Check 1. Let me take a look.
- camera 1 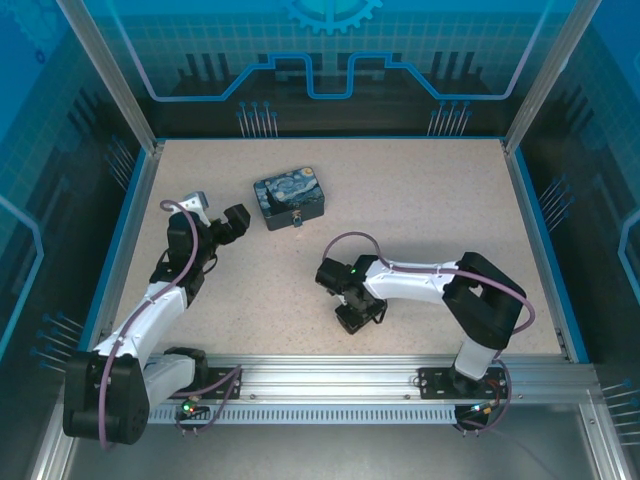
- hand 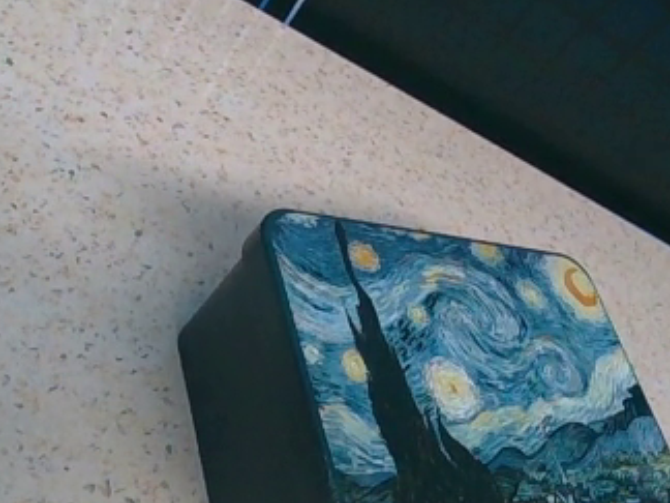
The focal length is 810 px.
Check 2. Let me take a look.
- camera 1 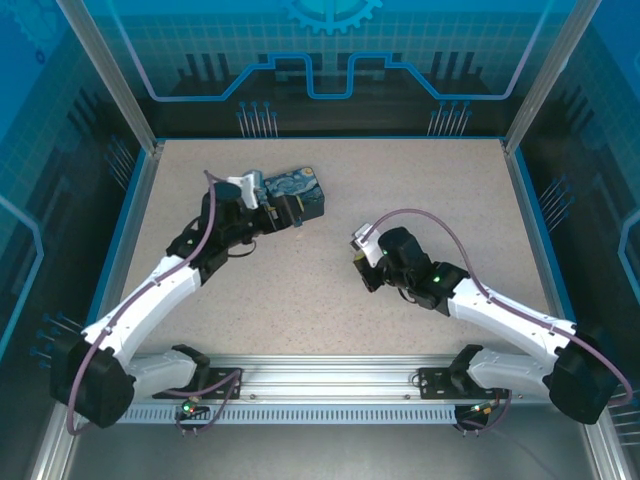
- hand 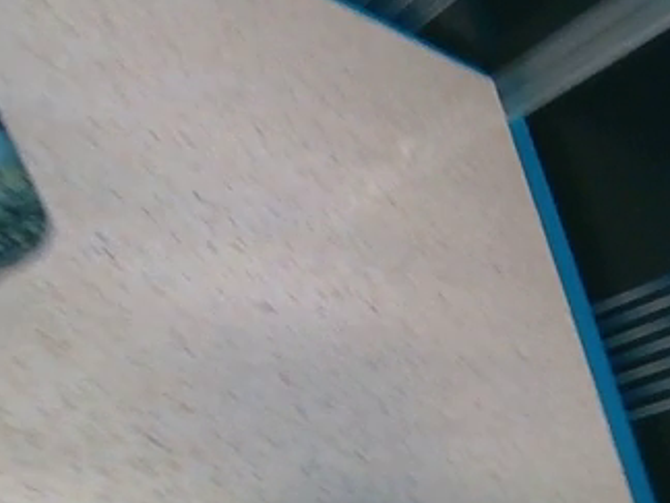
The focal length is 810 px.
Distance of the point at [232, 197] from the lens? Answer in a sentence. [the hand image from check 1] By my estimate, the point at [232, 197] is 383 mm from the camera.
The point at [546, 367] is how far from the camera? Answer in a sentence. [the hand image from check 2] From where the picture was taken, the point at [546, 367] is about 687 mm away.
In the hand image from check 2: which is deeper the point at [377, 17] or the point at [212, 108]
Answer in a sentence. Of the point at [377, 17] and the point at [212, 108], the more distant from the viewpoint is the point at [377, 17].
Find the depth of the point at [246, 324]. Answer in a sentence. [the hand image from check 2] The camera is separated from the point at [246, 324] by 450 mm.
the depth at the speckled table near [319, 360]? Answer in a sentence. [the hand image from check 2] The speckled table near [319, 360] appears at a camera distance of 482 mm.
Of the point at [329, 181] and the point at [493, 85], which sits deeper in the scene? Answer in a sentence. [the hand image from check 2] Of the two, the point at [329, 181] and the point at [493, 85], the farther is the point at [493, 85].
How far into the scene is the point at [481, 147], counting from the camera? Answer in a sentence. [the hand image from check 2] The range from the camera to the point at [481, 147] is 771 mm.
